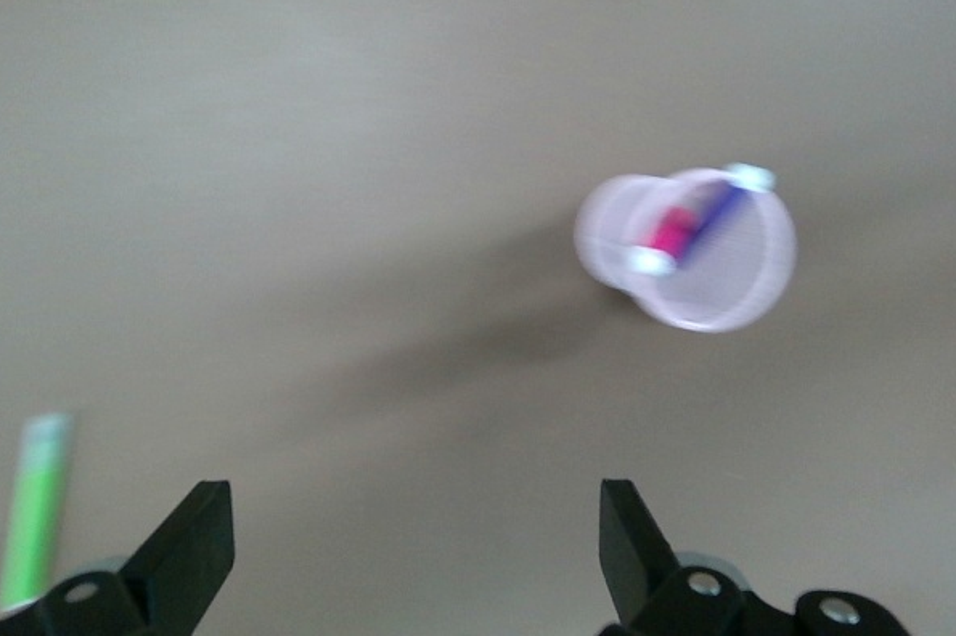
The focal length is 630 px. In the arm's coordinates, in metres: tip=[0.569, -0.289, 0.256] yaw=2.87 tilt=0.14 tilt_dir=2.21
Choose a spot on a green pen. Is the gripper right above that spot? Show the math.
Green pen: pixel (34, 508)
Spot straight below the gripper: (398, 284)
Gap right in the image: about -0.248 m
Gap up in the image: about -0.143 m
Image right, in the arm's axes = (cos(yaw), sin(yaw)) = (cos(2.87), sin(2.87)) = (-0.963, 0.268)
Image up, in the arm's axes = (-sin(yaw), cos(yaw)) = (-0.268, -0.963)
Move = gap right * image right + gap up * image up = -0.248 * (-0.963, 0.268) + (-0.143) * (-0.268, -0.963) = (0.277, 0.071) m
Target = tip + move = (0.569, -0.289) + (0.277, 0.071) = (0.846, -0.218) m
Distance to move = sqrt(0.277^2 + 0.071^2) = 0.286 m
Lined up (within 0.02 m)? 0.286 >= 0.02, so no
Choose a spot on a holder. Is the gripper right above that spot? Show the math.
Holder: pixel (741, 299)
Spot straight below the gripper: (398, 284)
Gap right in the image: about 0.194 m
Gap up in the image: about 0.002 m
Image right, in the arm's axes = (cos(yaw), sin(yaw)) = (cos(2.87), sin(2.87)) = (-0.963, 0.268)
Image up, in the arm's axes = (-sin(yaw), cos(yaw)) = (-0.268, -0.963)
Move = gap right * image right + gap up * image up = 0.194 * (-0.963, 0.268) + 0.002 * (-0.268, -0.963) = (-0.187, 0.050) m
Target = tip + move = (0.569, -0.289) + (-0.187, 0.050) = (0.382, -0.239) m
Distance to move = sqrt((-0.187)^2 + 0.050^2) = 0.194 m
Lined up (within 0.02 m)? 0.194 >= 0.02, so no
